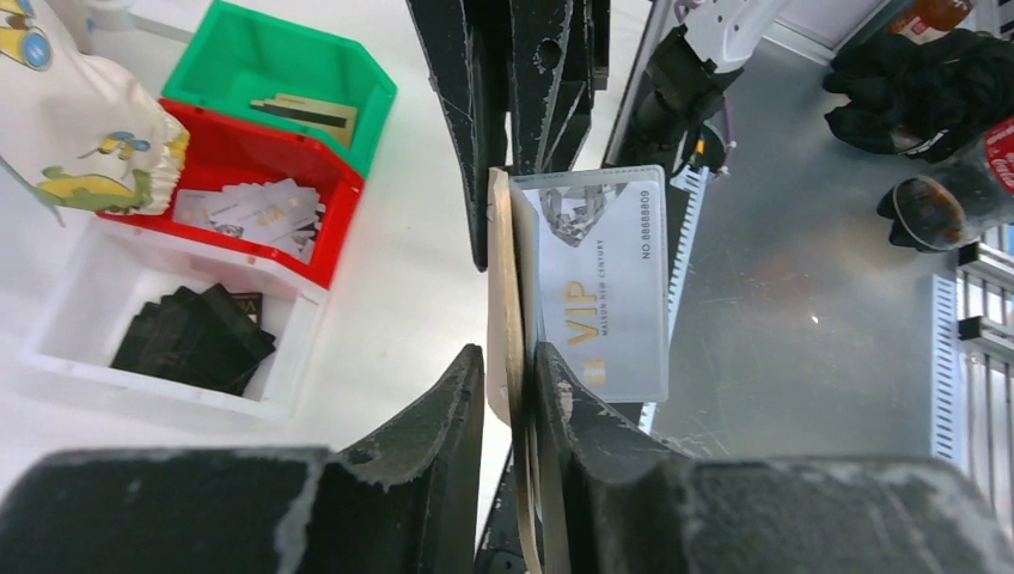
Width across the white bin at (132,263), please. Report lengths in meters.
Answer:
Looks like 0.122 m.
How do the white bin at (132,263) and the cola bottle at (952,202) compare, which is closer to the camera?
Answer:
The white bin, by the look of it.
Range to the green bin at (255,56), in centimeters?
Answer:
Its depth is about 53.5 cm.
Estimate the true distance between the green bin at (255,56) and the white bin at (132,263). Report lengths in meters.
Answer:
0.244 m or so.
